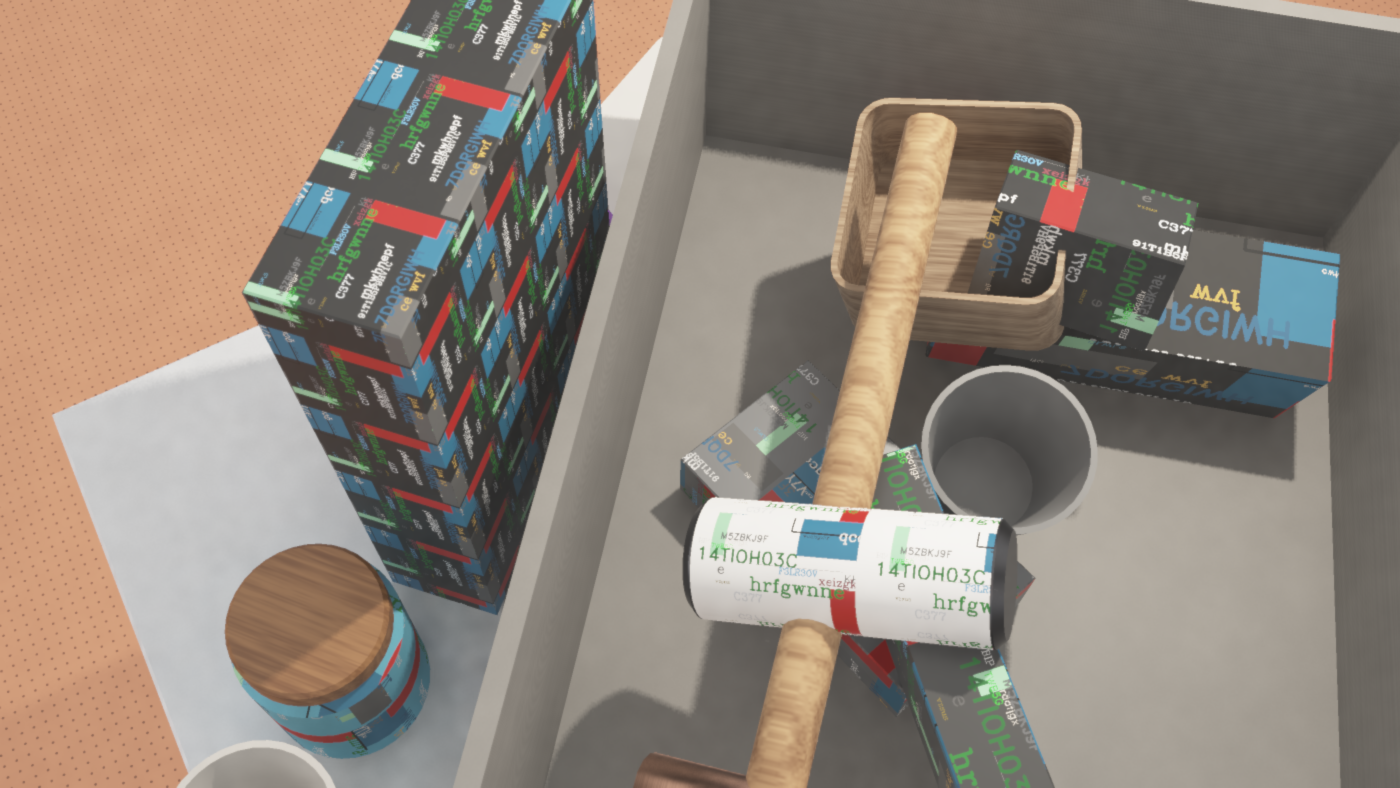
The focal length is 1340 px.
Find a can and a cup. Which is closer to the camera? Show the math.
Can: pixel (854, 570), depth ~ 53.9 cm
Cup: pixel (1009, 448), depth ~ 68.2 cm
Compare the depths: 53.9 < 68.2
Closer to the camera: can
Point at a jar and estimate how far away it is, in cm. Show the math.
Pixel: (328, 650)
Edges: (267, 712), (392, 587)
Size in the image = sqrt((392 - 267)**2 + (712 - 587)**2) = 177 px
Actual size ~ 7.6 cm
Distance from the camera = focal length * actual size / size in the image = 1340 * 7.6 / 177 = 57.5 cm
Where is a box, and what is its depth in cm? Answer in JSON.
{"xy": [446, 280], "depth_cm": 47.4}
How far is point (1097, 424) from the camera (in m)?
0.748
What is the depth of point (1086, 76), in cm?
73.4
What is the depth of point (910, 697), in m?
0.605
